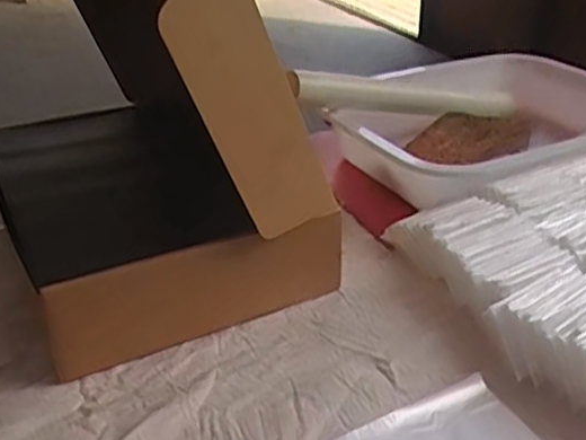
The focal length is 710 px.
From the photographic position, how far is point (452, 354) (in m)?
0.568

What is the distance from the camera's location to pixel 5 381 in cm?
56.9

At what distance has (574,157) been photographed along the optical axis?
2.459ft

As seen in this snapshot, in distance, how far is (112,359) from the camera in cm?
57.1

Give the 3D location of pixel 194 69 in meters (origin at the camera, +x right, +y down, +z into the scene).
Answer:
(-0.073, -0.111, 0.530)

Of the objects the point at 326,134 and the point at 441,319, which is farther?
the point at 326,134

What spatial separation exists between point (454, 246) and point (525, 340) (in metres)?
0.111

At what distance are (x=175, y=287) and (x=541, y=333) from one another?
0.281m

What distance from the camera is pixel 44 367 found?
571 millimetres

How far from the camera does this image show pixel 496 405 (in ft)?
1.701

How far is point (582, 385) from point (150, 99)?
0.562 metres

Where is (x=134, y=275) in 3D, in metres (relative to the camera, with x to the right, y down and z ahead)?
(-0.119, 0.042, 0.543)

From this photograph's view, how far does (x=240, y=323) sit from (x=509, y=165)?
0.316 meters

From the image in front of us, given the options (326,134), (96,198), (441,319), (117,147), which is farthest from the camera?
(326,134)

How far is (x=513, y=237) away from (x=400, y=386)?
175 mm

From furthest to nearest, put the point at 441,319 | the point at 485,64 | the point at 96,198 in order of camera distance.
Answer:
the point at 485,64
the point at 96,198
the point at 441,319

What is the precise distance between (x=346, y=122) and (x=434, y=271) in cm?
28.2

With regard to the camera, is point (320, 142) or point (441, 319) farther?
point (320, 142)

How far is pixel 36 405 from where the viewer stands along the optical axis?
54.1 cm

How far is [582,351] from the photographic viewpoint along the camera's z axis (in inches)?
19.94

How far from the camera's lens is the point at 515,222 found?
0.638 meters

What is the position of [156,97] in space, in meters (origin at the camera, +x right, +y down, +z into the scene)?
(-0.161, -0.144, 0.848)

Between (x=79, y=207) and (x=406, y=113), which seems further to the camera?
(x=406, y=113)
